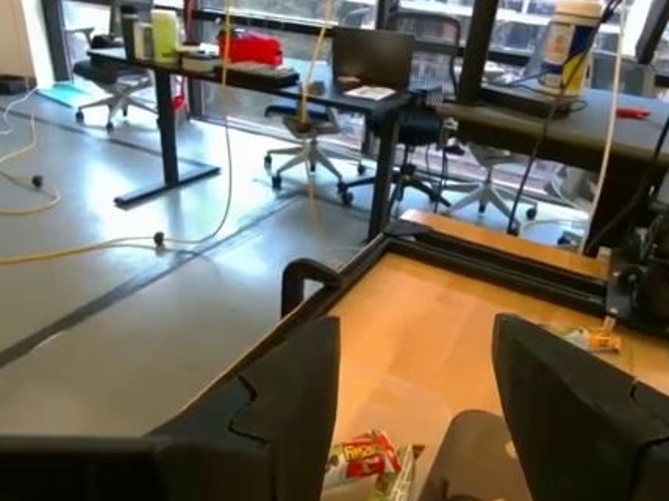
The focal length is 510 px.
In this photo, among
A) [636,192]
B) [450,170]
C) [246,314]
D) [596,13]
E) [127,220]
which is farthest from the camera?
[450,170]

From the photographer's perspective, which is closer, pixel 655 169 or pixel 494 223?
pixel 655 169

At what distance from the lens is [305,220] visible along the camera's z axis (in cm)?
279.0

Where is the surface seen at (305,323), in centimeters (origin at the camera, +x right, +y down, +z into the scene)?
(-3.2, 8.3, 57.2)

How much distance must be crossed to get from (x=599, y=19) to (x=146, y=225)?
7.135ft

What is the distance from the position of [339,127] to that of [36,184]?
5.759 feet

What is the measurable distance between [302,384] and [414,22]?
3.52 metres

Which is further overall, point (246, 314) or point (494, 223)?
point (494, 223)

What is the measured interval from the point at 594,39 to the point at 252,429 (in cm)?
136.3

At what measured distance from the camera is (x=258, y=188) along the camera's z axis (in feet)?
10.28

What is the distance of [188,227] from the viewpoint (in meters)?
2.61

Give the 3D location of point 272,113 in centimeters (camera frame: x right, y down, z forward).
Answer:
(-37.6, -84.3, 311.7)

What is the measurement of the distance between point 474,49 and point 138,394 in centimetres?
137.5

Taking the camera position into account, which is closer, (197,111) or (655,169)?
(655,169)

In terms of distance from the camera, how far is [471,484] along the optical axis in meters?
0.39

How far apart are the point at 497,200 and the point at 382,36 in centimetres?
118.3

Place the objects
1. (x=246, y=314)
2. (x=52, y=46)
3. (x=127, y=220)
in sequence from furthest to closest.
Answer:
(x=52, y=46) > (x=127, y=220) > (x=246, y=314)

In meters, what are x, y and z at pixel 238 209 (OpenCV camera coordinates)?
(-0.532, -0.226, 2.840)

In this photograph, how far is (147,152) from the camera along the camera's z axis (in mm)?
3500

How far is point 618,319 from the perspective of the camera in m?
0.61

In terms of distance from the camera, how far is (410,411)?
1.531 ft

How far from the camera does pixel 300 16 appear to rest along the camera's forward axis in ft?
11.64

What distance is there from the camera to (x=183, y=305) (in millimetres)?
2026
